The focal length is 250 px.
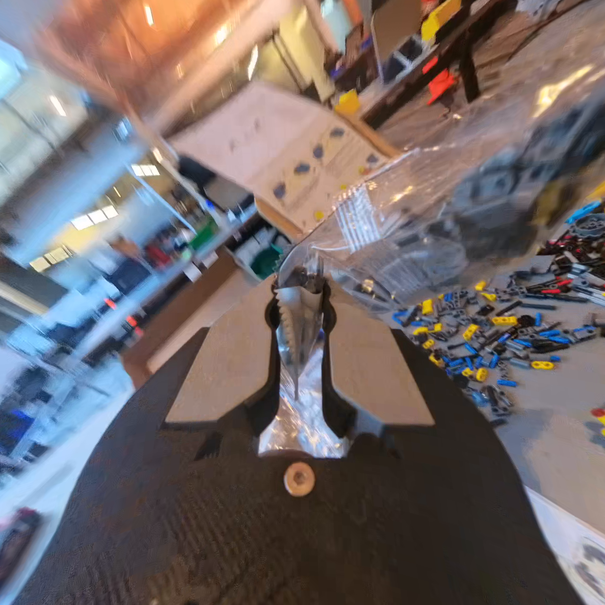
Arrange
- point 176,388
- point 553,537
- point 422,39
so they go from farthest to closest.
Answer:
1. point 422,39
2. point 553,537
3. point 176,388

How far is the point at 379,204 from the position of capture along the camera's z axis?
0.365 feet

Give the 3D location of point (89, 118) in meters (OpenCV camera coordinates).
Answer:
(-4.089, -3.528, 4.862)

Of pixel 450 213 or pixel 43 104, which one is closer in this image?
pixel 450 213

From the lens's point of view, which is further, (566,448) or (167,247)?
(167,247)

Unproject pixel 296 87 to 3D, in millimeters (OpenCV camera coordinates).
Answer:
(-115, -4016, 4733)

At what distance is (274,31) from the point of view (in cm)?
462.8

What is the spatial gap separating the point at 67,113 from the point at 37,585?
7.069 meters

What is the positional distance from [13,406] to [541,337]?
4.001 meters

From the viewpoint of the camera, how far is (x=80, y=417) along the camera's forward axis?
2843 millimetres

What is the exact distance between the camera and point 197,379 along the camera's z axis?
2.94 inches

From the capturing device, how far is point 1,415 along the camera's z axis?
2.401m

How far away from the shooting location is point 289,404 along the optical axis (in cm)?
35.5

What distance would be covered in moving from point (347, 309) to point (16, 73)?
7.047m

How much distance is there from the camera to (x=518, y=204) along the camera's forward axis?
0.344 ft

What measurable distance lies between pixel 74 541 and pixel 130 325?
2385mm

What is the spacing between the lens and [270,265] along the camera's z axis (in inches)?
79.95
